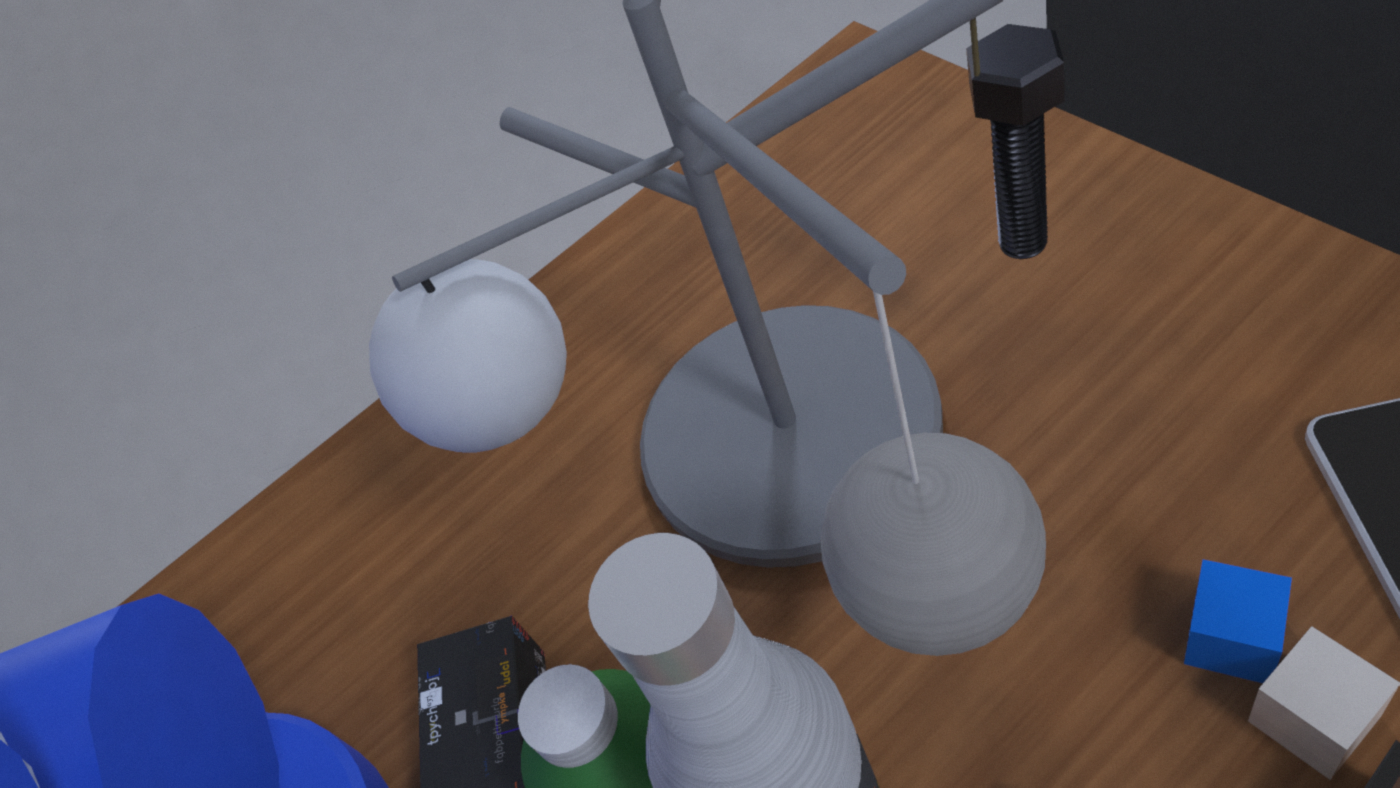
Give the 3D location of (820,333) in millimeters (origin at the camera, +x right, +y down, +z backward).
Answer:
(61, -31, -566)

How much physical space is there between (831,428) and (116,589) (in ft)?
4.08

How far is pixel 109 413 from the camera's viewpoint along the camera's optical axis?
5.417 ft

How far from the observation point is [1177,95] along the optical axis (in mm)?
841

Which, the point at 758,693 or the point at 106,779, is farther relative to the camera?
the point at 106,779

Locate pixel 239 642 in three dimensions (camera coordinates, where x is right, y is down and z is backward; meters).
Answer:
(-0.231, 0.125, -0.563)

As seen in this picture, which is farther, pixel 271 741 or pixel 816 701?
pixel 271 741

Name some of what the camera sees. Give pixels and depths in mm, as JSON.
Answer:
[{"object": "bottle", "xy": [584, 730], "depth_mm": 357}]

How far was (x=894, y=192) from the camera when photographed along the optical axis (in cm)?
63.1

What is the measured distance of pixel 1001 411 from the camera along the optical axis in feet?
1.73

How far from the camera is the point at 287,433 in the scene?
1.53 meters

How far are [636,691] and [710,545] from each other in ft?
0.42

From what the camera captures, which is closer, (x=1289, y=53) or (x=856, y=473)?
(x=856, y=473)

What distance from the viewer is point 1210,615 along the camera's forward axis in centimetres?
41.6

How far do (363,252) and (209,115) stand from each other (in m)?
0.61

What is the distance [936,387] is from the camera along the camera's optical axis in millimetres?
531

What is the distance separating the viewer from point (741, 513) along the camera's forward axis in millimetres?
514

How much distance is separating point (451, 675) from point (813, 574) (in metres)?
0.16
